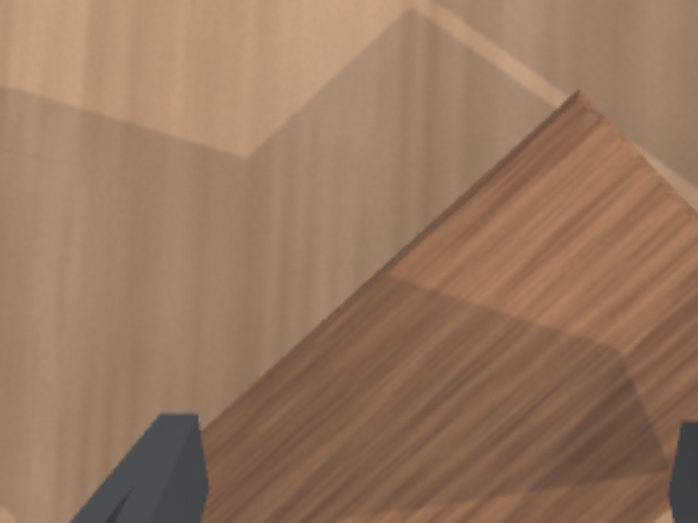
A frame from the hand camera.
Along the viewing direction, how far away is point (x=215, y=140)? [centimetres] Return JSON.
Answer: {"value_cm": 13.5}
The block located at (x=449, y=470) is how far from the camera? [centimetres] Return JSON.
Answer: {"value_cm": 10.0}
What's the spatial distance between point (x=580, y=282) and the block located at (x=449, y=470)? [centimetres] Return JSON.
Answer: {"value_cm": 2.6}
